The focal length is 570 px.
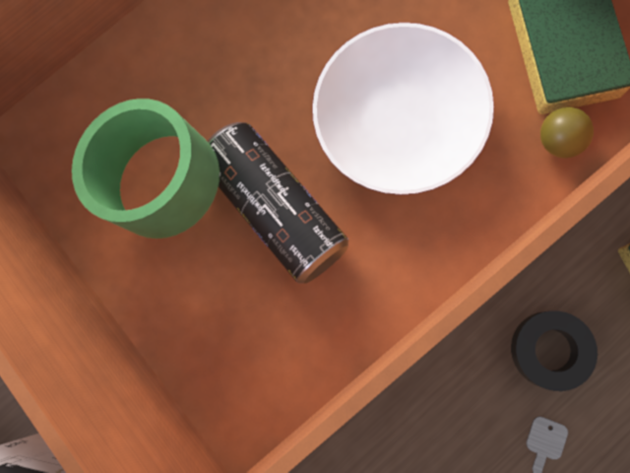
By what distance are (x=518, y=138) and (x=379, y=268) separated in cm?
16.0

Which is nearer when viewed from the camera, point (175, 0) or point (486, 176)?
point (486, 176)

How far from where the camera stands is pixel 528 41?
46.1 centimetres

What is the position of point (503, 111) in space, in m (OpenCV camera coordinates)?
(0.160, -0.106, 0.476)

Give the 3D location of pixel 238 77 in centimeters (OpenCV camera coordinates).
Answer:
(-6.8, -14.2, 51.0)

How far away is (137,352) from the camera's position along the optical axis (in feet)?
1.564

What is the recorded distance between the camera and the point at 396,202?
0.475 metres

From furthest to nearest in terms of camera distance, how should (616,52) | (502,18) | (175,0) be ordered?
(175,0), (502,18), (616,52)

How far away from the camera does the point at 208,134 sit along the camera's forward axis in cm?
50.5

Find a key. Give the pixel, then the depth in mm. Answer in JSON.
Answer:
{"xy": [545, 440], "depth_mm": 432}

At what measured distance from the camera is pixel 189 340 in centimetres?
47.7

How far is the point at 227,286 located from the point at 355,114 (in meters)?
0.182

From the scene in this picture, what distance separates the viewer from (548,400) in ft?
1.439

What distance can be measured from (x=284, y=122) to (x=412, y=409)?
0.263m

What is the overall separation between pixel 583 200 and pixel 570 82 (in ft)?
0.628

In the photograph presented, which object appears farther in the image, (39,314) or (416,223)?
(416,223)

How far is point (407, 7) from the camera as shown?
502 mm

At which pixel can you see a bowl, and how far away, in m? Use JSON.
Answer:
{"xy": [403, 108], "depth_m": 0.483}

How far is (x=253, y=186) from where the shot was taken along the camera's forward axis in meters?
0.437
